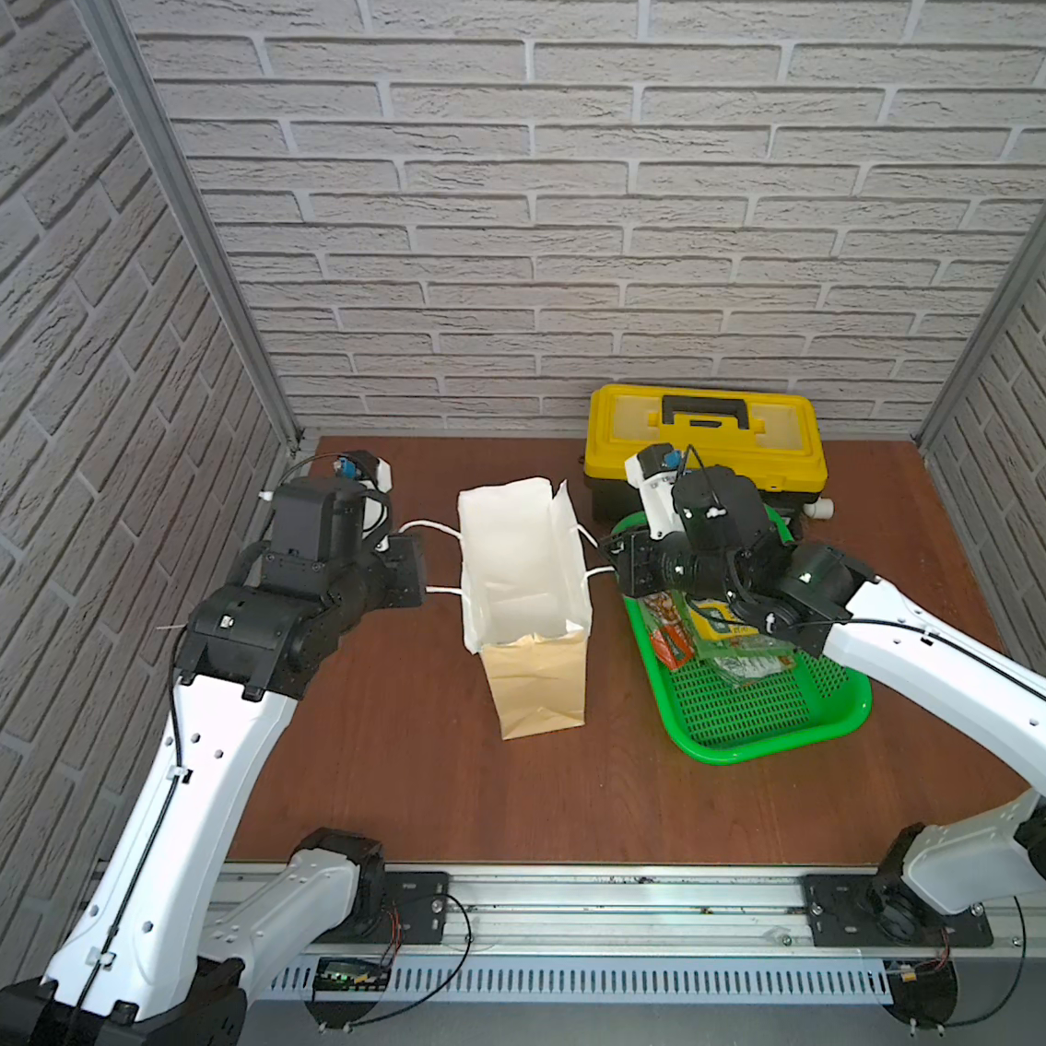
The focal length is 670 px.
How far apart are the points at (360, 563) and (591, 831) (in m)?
0.467
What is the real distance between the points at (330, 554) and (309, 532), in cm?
2.8
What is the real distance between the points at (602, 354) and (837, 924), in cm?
85.7
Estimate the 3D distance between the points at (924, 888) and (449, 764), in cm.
54.4
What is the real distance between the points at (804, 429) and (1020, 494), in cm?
34.4
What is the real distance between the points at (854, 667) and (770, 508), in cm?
51.1
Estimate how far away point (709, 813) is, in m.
0.824
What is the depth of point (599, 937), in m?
0.740
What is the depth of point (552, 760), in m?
0.873
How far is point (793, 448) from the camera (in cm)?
98.3
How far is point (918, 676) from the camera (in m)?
0.475
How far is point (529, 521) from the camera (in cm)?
83.4
